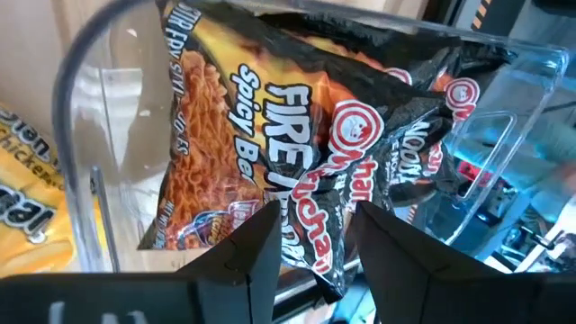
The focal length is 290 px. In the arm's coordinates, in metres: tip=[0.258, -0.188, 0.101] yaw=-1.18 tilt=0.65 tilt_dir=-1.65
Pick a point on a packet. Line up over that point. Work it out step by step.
Packet: pixel (37, 237)
Where the gripper would land: (219, 107)
Offset right in the picture ≈ -0.101 m
Offset up in the picture ≈ -0.023 m
Picture right, in the arm's axes = (cos(yaw), sin(yaw)) = (cos(-1.18), sin(-1.18)) = (0.381, -0.925)
Picture up, in the arm's axes = (-sin(yaw), cos(yaw)) = (0.925, 0.381)
Move = offset right × picture right + offset up × picture up = -0.101 × (0.381, -0.925) + (-0.023) × (0.925, 0.381) = (-0.060, 0.085) m
Target = tip + move = (0.258, -0.188) + (-0.060, 0.085) = (0.198, -0.103) m
Length of the move = √((-0.060)² + 0.085²) = 0.104 m
Lined up before the move (within 0.02 m)? 0.104 ≥ 0.02, so no
